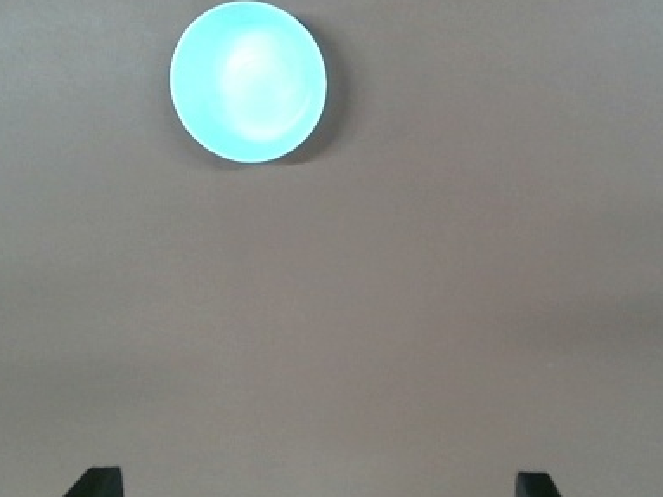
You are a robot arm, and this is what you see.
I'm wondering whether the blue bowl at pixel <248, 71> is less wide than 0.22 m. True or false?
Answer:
True.
